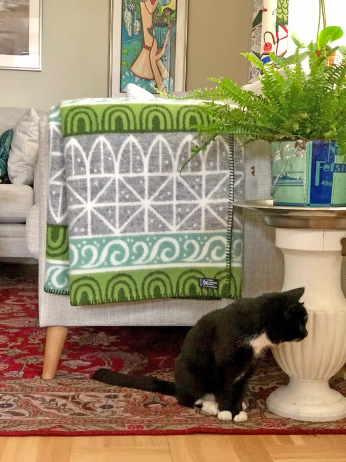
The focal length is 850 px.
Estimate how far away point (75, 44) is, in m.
5.074
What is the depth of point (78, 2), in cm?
502.6
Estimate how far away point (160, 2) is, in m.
5.045
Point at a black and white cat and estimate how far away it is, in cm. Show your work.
Position in the image: (225, 353)
Edges: (105, 383), (303, 305)
Size in the image = √((303 - 105)² + (383 - 305)²) = 213 px
Real size ≈ 56.3 cm
Depth = focal length · real size / size in the image = 850 · 56.3 / 213 = 224.7 cm
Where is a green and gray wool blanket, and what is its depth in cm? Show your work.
Position in the image: (139, 204)
Edges: (79, 100), (193, 297)
Size in the image = √((193 - 79)² + (297 - 100)²) = 228 px
Real size ≈ 66.9 cm
Depth = focal length · real size / size in the image = 850 · 66.9 / 228 = 249.4 cm
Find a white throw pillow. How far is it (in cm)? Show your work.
Position in the image: (24, 149)
Edges: (19, 183), (32, 107)
Size in the image = √((32 - 19)² + (183 - 107)²) = 77 px
Real size ≈ 39.5 cm
Depth = focal length · real size / size in the image = 850 · 39.5 / 77 = 436.0 cm
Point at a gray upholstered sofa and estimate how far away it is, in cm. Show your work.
Position in the image: (157, 309)
Edges: (40, 290), (273, 237)
Size in the image = √((273 - 40)² + (290 - 237)²) = 239 px
Real size ≈ 72.6 cm
Depth = focal length · real size / size in the image = 850 · 72.6 / 239 = 258.2 cm
